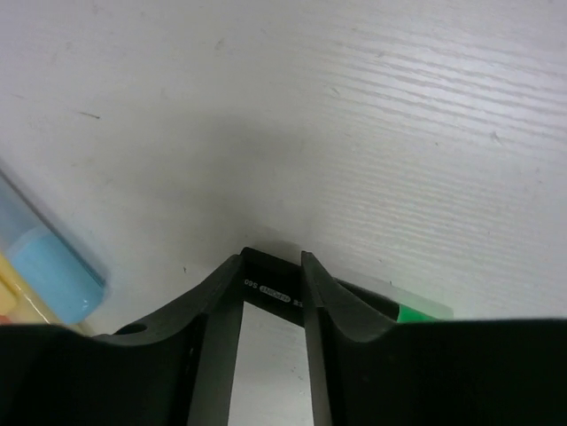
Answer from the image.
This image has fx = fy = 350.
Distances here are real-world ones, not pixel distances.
The direct distance between the point at (367, 88) and the point at (285, 395) works out to 15.2 cm.
From the lens, the point at (363, 297) is about 15.7 cm away.
Judging by eye, the point at (285, 395) is 17.9 cm from the camera.
The point at (261, 163) has a depth from the camera of 15.2 cm.
